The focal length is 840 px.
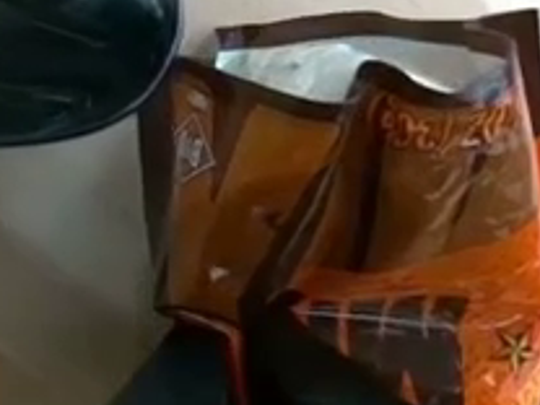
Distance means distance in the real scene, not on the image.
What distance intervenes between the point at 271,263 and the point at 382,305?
0.015m

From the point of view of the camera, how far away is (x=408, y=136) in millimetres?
99

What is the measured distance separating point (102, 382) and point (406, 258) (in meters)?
0.043

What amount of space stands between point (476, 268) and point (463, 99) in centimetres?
2.0

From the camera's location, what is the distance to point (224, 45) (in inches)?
4.09

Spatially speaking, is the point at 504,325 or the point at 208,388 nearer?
the point at 208,388

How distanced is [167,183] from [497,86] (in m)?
0.039

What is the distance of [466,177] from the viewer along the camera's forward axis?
0.329ft

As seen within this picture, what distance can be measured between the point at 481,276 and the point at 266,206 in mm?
27

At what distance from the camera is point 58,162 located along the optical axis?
0.110m

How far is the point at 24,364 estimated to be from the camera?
0.350 feet

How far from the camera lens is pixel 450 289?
0.104 m

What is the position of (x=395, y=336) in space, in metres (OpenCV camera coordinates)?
(0.015, 0.016, 0.105)

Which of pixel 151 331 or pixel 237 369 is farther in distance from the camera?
pixel 151 331

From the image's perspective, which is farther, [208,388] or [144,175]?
[144,175]

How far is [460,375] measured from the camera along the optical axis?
108 mm

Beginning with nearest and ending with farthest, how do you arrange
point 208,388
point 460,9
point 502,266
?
point 208,388
point 502,266
point 460,9

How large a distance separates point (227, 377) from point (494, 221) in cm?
3.7

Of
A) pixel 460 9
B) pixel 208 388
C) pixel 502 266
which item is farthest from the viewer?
pixel 460 9

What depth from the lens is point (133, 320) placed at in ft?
0.371

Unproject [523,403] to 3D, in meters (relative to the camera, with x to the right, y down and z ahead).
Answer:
(0.032, 0.026, 0.112)

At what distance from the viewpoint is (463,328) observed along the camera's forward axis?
0.106 meters

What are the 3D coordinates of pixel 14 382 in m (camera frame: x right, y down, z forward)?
(-0.033, 0.023, 0.106)
